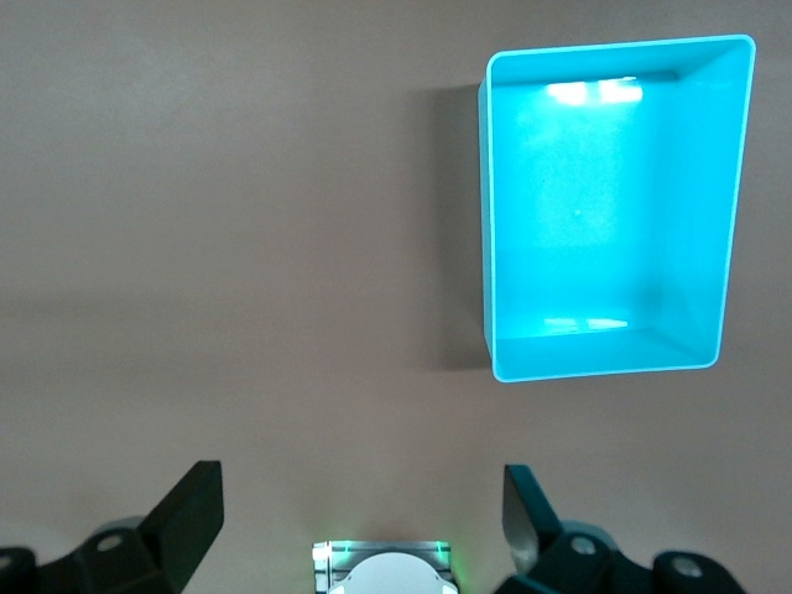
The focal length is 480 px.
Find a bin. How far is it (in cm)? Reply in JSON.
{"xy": [729, 199], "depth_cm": 46.5}
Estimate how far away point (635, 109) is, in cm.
53.3
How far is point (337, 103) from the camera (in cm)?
52.6
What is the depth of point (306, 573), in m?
0.690
